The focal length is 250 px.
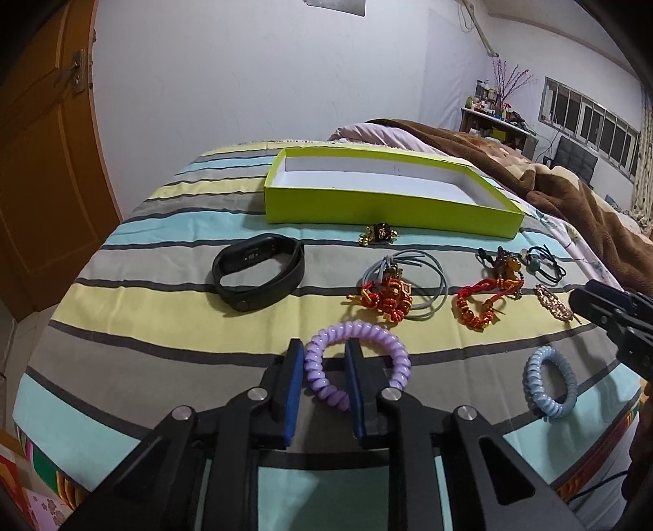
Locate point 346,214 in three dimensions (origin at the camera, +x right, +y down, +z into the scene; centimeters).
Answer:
(2.1, -5.7, 21.1)

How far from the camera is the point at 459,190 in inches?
12.27

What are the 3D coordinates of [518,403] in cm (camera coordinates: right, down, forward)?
(11.2, 7.0, 9.7)

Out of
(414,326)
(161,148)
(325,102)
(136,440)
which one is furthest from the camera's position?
(325,102)

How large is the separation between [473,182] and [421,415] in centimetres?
35.5

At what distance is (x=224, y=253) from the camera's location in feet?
0.54

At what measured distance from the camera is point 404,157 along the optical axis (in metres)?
0.31

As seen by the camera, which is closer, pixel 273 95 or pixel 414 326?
pixel 414 326

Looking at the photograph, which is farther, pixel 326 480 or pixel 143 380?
pixel 143 380

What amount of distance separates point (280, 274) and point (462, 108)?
260.4 cm

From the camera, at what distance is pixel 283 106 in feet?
3.59

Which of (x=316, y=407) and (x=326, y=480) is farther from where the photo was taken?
(x=316, y=407)

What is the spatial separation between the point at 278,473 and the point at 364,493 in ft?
0.12

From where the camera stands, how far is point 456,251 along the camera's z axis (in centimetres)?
20.1

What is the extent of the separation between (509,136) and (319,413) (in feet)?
8.87

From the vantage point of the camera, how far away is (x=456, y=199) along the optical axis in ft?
0.93

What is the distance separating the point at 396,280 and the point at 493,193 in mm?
237

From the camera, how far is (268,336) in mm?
133

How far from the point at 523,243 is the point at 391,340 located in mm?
236

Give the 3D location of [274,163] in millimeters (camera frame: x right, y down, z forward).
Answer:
(-53, -128, 252)

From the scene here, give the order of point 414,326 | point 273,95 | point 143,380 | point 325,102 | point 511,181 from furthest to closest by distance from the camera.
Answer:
point 325,102 > point 273,95 > point 511,181 > point 414,326 > point 143,380

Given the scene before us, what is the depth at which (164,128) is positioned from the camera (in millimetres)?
859

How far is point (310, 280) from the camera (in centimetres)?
16.8
